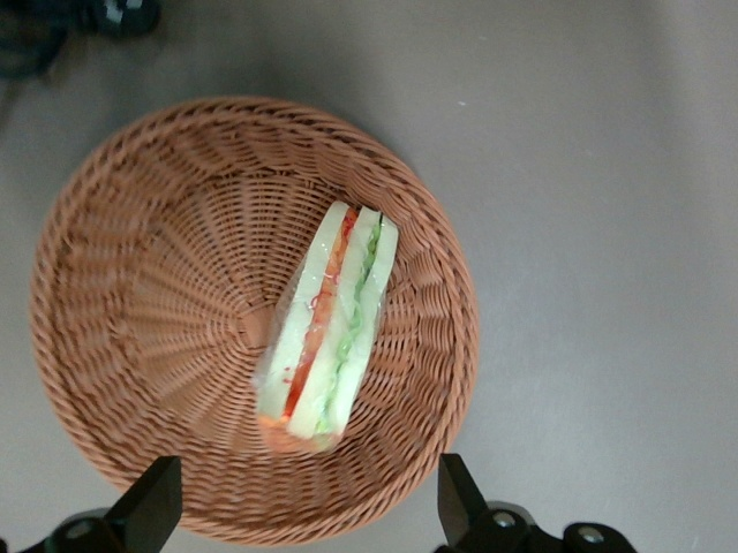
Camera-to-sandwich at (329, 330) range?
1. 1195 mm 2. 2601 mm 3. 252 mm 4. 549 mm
3
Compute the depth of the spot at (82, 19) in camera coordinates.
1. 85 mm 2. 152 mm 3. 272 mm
3
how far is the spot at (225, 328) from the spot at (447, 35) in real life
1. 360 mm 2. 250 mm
2
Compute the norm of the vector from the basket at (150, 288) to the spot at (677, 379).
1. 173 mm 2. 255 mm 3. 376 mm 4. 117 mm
3
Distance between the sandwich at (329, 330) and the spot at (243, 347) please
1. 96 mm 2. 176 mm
1
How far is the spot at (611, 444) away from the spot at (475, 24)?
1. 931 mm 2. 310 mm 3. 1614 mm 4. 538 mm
2
